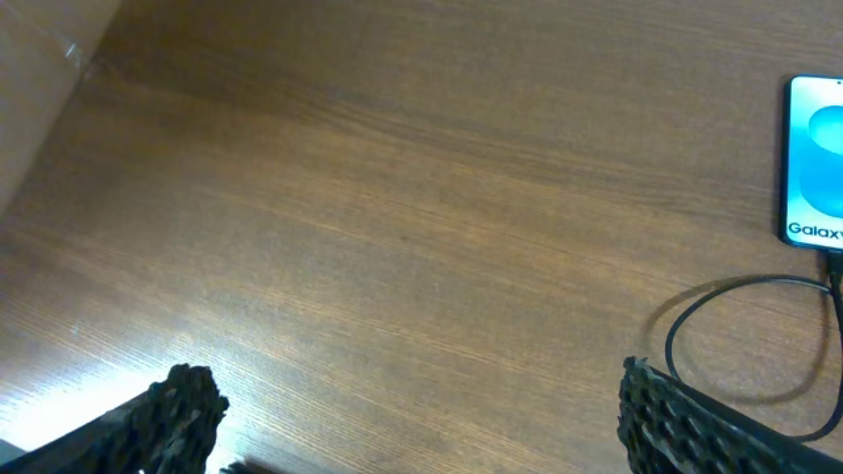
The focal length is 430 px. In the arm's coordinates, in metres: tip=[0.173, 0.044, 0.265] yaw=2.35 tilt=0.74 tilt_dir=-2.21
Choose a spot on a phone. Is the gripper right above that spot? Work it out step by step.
Phone: pixel (812, 150)
Where the gripper would land: (463, 365)
Error right in the picture ≈ 0.297 m
Error up in the picture ≈ 0.178 m
Picture right, in the arm's axes = (cos(yaw), sin(yaw)) = (cos(2.35), sin(2.35)) = (-0.703, 0.711)
Picture up, in the arm's axes = (-sin(yaw), cos(yaw)) = (-0.711, -0.703)
Move = error right × picture right + error up × picture up = 0.297 × (-0.703, 0.711) + 0.178 × (-0.711, -0.703) = (-0.335, 0.086) m
Target = tip + move = (0.173, 0.044) + (-0.335, 0.086) = (-0.162, 0.130) m
Distance to move = √((-0.335)² + 0.086²) = 0.346 m
Lined up (within 0.02 m)? 0.346 ≥ 0.02, so no
